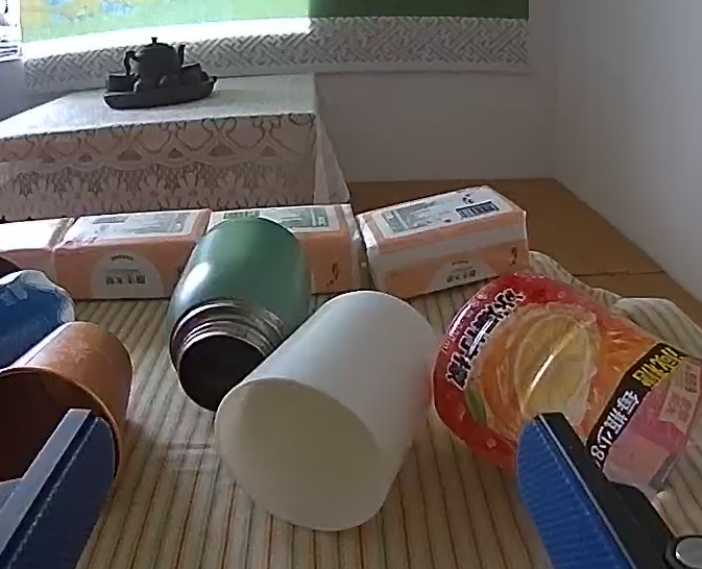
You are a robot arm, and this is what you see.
Find the depth of the spot at pixel (498,137). Report lengths in meters. Number only. -> 1.834
Which one is deeper in the image, the spot at pixel (601,282) or the spot at pixel (587,345)? -> spot at pixel (601,282)
What is the distance between the camera and the spot at pixel (562,261) in meters? Number only. -> 1.319
So how far away from us is the spot at pixel (698,344) in this picture in meters? Number only. -> 0.388
How far off is the spot at pixel (615,513) from whoever took this picture in meters? Number only. -> 0.082
Estimate the distance between the camera and the spot at pixel (308,505). Report lengths in meters. Number only. -> 0.253
